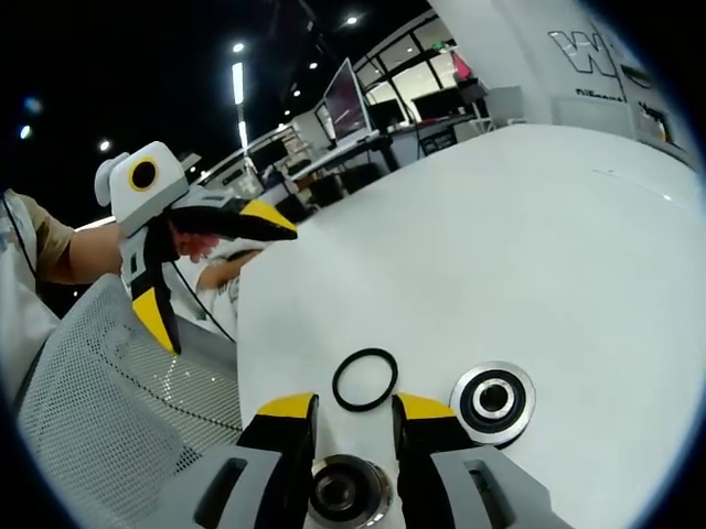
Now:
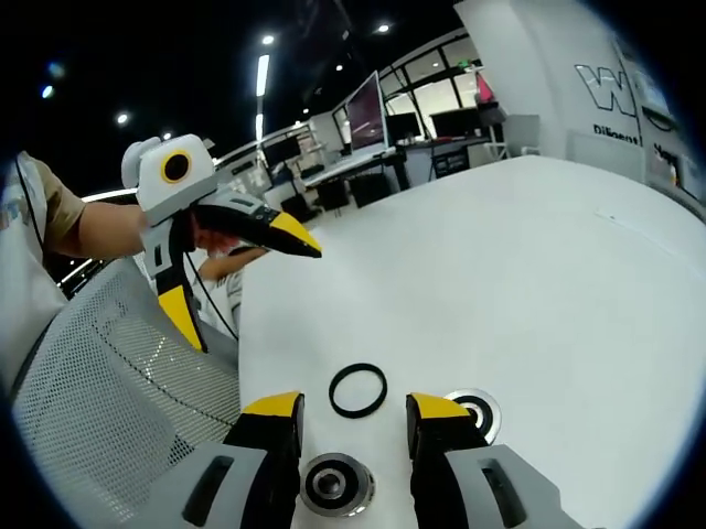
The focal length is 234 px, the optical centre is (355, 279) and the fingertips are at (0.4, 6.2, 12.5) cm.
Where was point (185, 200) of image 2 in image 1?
[158, 206]
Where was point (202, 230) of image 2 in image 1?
[181, 236]
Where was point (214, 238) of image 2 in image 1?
[194, 241]
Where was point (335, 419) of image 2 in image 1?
[341, 414]
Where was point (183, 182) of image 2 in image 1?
[153, 188]
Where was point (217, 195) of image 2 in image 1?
[189, 196]
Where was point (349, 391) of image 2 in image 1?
[354, 381]
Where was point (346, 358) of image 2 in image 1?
[350, 346]
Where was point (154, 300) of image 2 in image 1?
[131, 306]
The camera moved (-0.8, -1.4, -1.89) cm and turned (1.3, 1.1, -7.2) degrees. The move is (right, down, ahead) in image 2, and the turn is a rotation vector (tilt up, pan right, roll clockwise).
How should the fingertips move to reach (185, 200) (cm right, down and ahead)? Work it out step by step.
In image 1: (158, 206)
Lens distortion: too large to triangulate
Depth by eye: about 16.0 cm
Right of the camera: about -15.2 cm
Down from the camera: about -7.1 cm
Offset = (right, down, depth) - fingertips = (-15.2, -7.1, 16.0) - (0.4, 6.2, 12.5) = (-15.6, -13.3, 3.5) cm
Between the fingers? no
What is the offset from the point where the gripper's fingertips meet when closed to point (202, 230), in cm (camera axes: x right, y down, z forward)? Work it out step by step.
In image 1: (181, 236)
Lens distortion: too large to triangulate
Depth by eye: about 21.2 cm
Right of the camera: about -16.8 cm
Down from the camera: about -5.3 cm
Offset = (right, down, depth) - fingertips = (-16.8, -5.3, 21.2) - (0.4, 6.2, 12.5) = (-17.2, -11.5, 8.7) cm
Between the fingers? no
